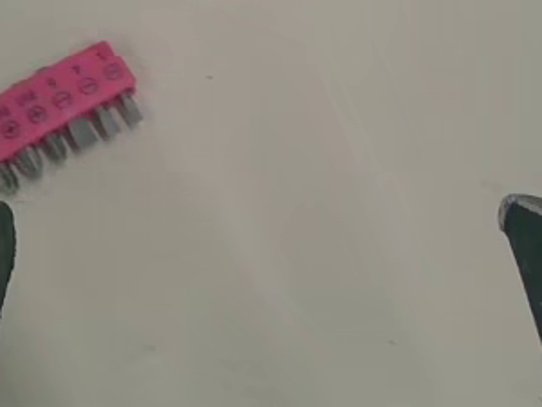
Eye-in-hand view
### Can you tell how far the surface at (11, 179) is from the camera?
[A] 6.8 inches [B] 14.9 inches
A

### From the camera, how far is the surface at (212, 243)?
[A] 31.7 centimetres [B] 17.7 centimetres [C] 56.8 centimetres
B

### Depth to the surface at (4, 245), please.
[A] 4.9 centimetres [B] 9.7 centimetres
B

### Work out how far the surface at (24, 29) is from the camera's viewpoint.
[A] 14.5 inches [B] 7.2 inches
B

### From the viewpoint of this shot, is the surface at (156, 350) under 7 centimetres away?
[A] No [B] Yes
A

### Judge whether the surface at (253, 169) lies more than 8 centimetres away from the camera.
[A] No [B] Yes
B

